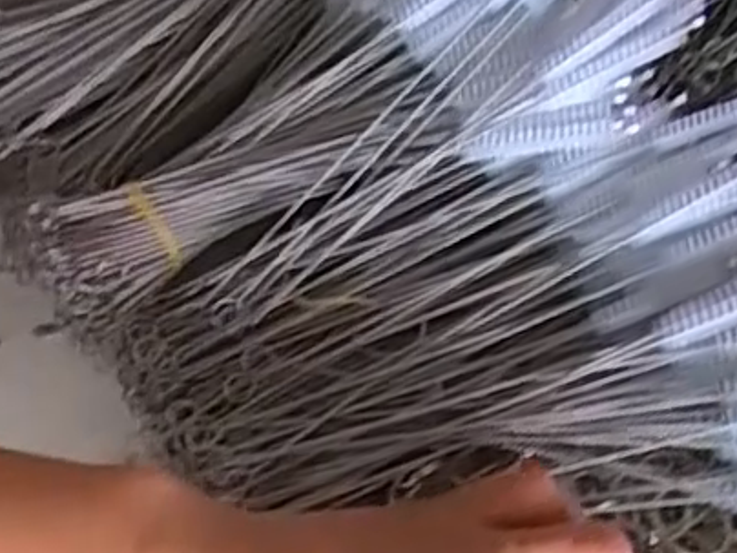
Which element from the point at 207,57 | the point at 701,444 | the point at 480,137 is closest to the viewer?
the point at 701,444

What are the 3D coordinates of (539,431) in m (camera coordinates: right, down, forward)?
(0.051, 0.047, 0.349)

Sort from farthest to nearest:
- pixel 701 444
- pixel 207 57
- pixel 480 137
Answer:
1. pixel 207 57
2. pixel 480 137
3. pixel 701 444

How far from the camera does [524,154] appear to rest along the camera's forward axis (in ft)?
1.272

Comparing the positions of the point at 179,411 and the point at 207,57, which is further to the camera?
the point at 207,57

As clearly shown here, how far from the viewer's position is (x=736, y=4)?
17.94 inches

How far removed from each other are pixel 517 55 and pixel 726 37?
113 mm

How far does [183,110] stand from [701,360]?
0.203m

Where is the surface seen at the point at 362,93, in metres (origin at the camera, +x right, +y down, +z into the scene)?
(-0.002, -0.063, 0.391)

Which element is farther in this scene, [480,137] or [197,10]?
[197,10]

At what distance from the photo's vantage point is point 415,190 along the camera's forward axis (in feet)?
1.269

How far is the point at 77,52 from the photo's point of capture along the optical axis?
438mm

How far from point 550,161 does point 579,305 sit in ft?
0.173

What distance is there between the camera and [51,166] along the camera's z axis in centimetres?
41.2

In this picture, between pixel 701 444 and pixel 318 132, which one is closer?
pixel 701 444

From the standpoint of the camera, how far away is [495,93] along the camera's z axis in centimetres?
38.0

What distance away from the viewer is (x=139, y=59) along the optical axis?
0.437 m

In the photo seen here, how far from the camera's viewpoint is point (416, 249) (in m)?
0.385

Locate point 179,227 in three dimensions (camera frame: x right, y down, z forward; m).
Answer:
(-0.063, -0.016, 0.377)

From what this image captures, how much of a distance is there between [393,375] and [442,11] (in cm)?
12.7

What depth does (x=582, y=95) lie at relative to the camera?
1.237 ft

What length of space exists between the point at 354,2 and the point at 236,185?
0.273 feet

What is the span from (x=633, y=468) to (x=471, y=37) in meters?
0.151
